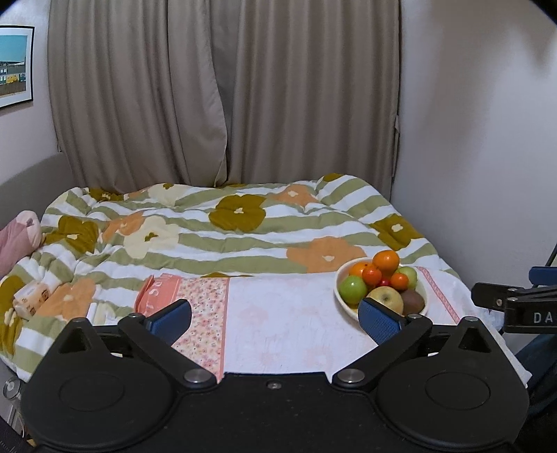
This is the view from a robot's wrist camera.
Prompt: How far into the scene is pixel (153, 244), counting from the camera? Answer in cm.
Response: 96.0 centimetres

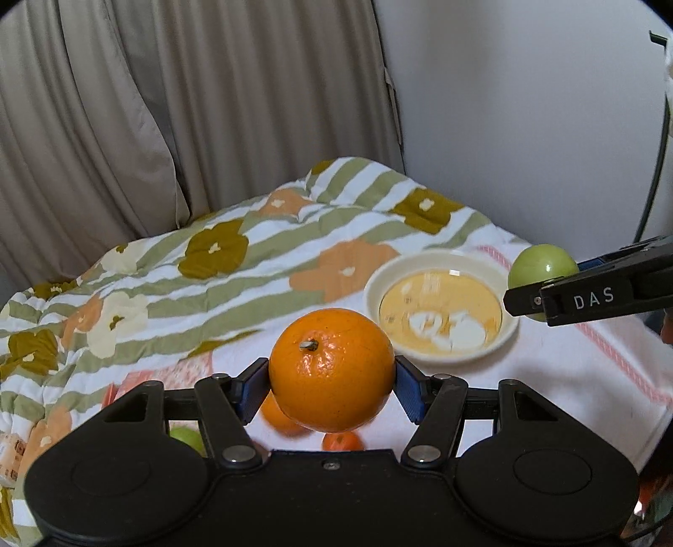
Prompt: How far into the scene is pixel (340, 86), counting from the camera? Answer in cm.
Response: 120.8 centimetres

